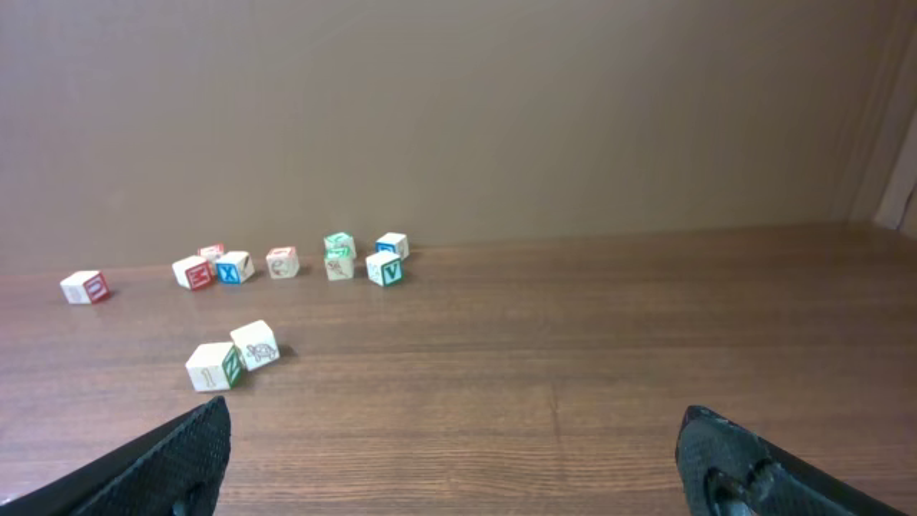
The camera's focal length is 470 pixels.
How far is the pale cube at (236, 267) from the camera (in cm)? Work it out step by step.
Real size: about 4.1 cm
Edge pixels: (217, 267), (252, 267)
Apparent size = 252 - 217 = 35 px
Depth = focal length * real size / apparent size = 470 * 4.1 / 35 = 55.1 cm
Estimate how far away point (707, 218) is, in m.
0.621
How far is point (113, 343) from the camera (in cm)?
47.9
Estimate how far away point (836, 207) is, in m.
0.611
